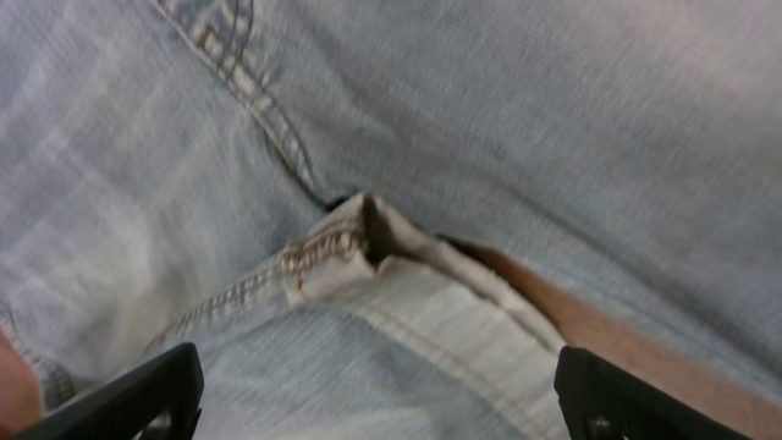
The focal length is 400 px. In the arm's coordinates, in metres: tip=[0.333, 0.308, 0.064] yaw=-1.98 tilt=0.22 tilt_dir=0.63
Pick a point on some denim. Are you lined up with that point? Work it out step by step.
Denim: pixel (560, 126)
Where the gripper would land: (419, 255)
Gap right in the picture: about 0.048 m
Gap up in the picture: about 0.050 m
Picture right, in the arm's axes = (cos(yaw), sin(yaw)) = (cos(-1.98), sin(-1.98)) = (-0.398, -0.917)
Picture up, in the arm's axes = (-sin(yaw), cos(yaw)) = (0.917, -0.398)
Move = gap right * picture right + gap up * picture up = 0.048 * (-0.398, -0.917) + 0.050 * (0.917, -0.398) = (0.027, -0.064) m
New position = tip + move = (0.333, 0.308) + (0.027, -0.064) = (0.360, 0.244) m
Length of the move = sqrt(0.027^2 + (-0.064)^2) = 0.069 m
Lined up (within 0.02 m)? 0.069 >= 0.02, so no
